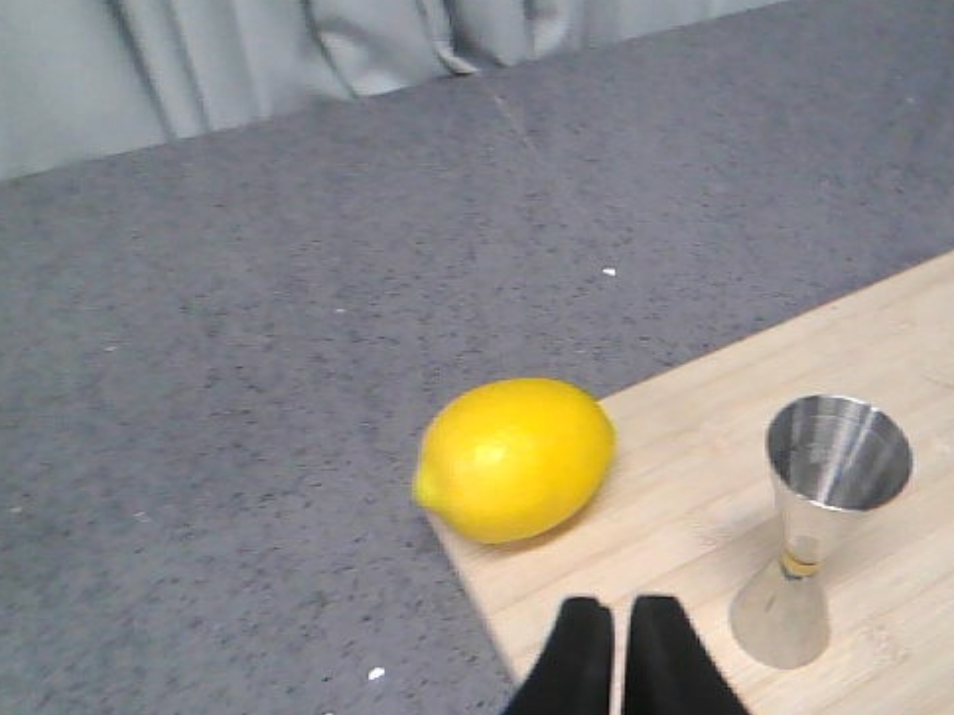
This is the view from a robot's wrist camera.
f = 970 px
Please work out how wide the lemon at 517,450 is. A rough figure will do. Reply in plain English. 7 centimetres, roughly.
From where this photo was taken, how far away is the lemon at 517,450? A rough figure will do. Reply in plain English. The camera is 38 centimetres from the lemon at 517,450.
